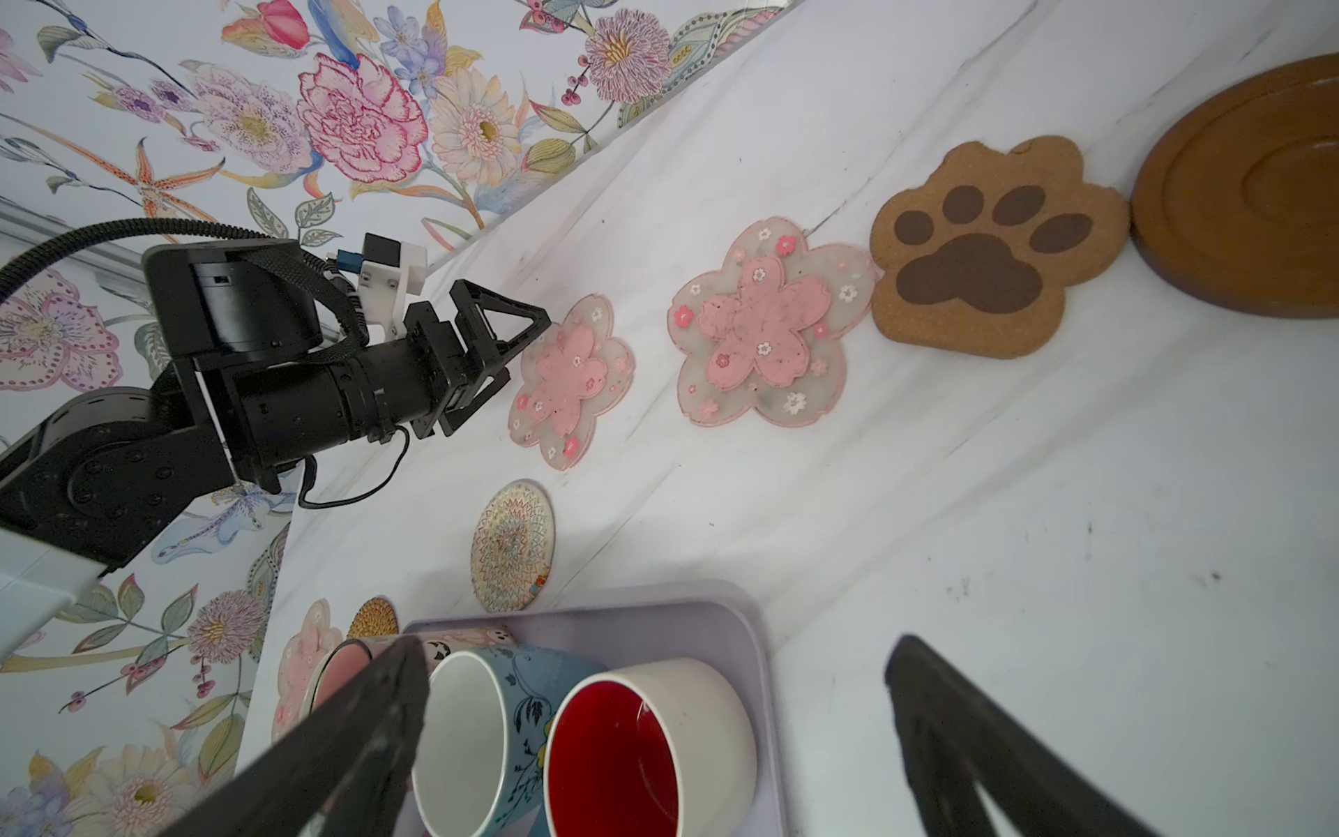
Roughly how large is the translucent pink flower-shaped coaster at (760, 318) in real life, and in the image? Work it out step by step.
True size ≈ 14.0 cm
Opposite edges: (732, 420), (795, 226)
Size in pixels = sqrt((795 - 732)^2 + (420 - 226)^2) = 204 px
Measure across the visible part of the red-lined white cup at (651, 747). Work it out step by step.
True size ≈ 10.8 cm
Opposite edges: (546, 747), (755, 747)
Size in pixels = 755 - 546 = 209 px
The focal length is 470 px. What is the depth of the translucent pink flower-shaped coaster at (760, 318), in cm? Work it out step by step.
Distance = focal length * true size / size in pixels = 470 * 14.0 / 204 = 32.3 cm
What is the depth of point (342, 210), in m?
0.636
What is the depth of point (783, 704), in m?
0.256
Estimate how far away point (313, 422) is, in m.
0.289
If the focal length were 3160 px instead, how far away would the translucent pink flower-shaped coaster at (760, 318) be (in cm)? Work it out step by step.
Distance = focal length * true size / size in pixels = 3160 * 14.0 / 204 = 216.9 cm
